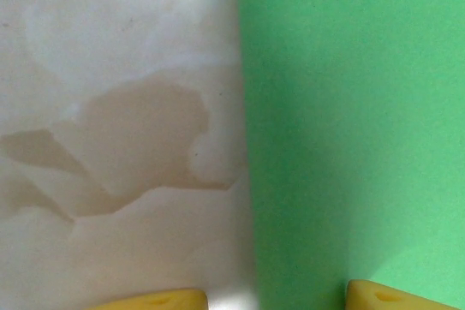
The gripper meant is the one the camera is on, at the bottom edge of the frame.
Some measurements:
<question>Relative to my gripper, is the brownish stain on the left or the right? Answer in JSON.</question>
<answer>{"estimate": "left"}</answer>
<question>Where does the sheet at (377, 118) sit laterally compared with the fingertips? Report lengths in centimetres. Answer in JSON. Use signs: + is right.</question>
<answer>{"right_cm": 2.7}</answer>
<question>How deep is the sheet relative to the fingertips, in the gripper's pointing direction? Report lengths in centimetres. Answer in JSON.</question>
<answer>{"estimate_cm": 1.4}</answer>
